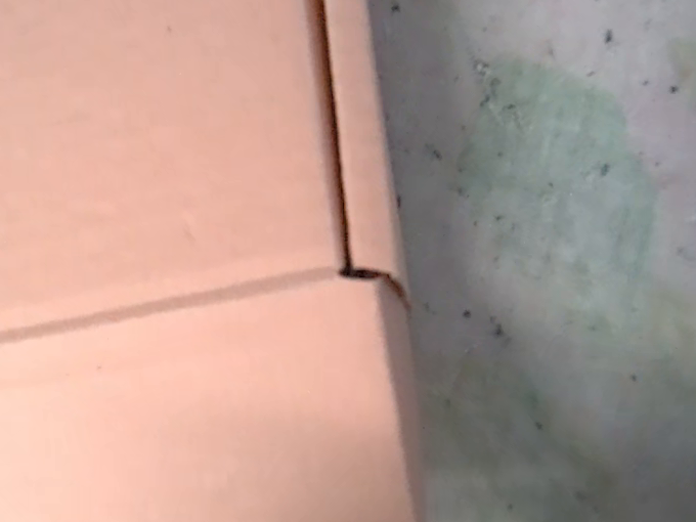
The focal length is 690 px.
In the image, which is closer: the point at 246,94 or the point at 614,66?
the point at 246,94

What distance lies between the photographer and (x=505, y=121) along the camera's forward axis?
139 millimetres

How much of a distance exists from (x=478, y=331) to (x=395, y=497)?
0.149 feet

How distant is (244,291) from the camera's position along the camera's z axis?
0.095m

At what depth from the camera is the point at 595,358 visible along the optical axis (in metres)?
0.128

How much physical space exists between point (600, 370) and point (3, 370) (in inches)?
3.97

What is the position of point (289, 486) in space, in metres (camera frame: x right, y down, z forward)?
(-0.009, 0.030, 0.096)

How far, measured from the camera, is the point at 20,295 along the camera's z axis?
0.102m

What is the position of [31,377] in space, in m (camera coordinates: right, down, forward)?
(-0.049, 0.017, 0.101)

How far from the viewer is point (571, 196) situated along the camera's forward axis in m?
0.134

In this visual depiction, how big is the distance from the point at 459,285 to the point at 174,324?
60 millimetres

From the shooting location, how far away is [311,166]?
9.7 cm

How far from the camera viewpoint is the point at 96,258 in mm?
101

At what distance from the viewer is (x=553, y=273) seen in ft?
0.433

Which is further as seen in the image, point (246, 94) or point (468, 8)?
point (468, 8)

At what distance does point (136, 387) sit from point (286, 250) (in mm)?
29

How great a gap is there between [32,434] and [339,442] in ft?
0.158

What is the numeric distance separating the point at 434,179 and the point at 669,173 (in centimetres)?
4.1

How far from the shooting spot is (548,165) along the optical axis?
13.6cm

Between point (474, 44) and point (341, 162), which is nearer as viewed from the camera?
point (341, 162)

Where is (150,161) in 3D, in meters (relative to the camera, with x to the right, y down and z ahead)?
(-0.030, -0.014, 0.102)
